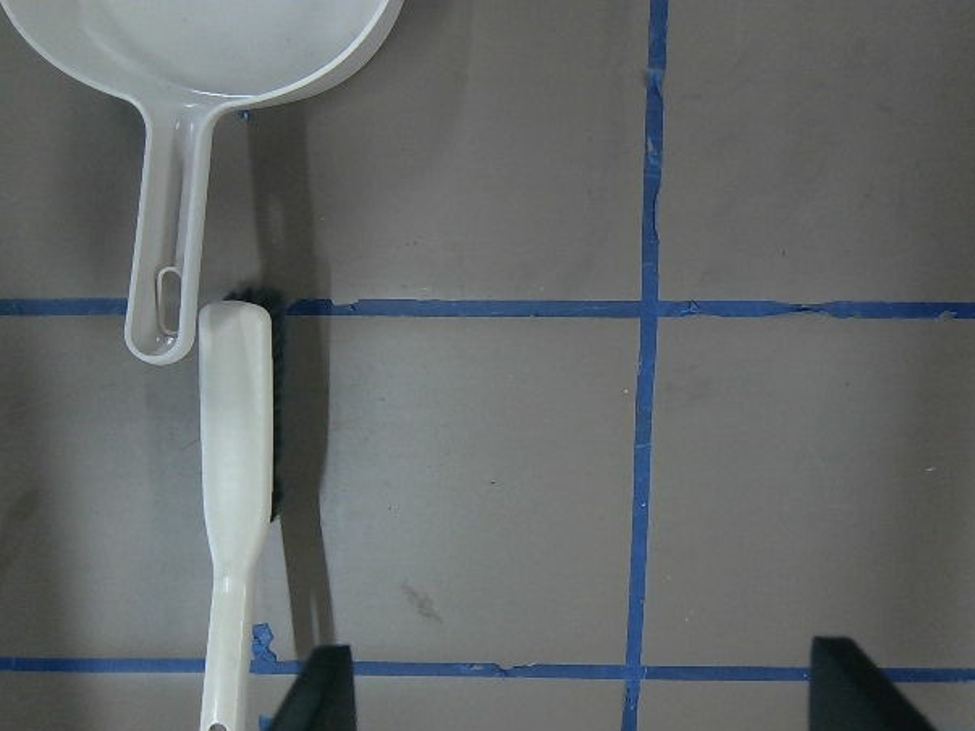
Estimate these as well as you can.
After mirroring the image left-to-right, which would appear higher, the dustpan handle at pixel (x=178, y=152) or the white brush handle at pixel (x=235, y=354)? the dustpan handle
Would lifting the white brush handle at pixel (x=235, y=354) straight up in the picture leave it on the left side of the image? yes
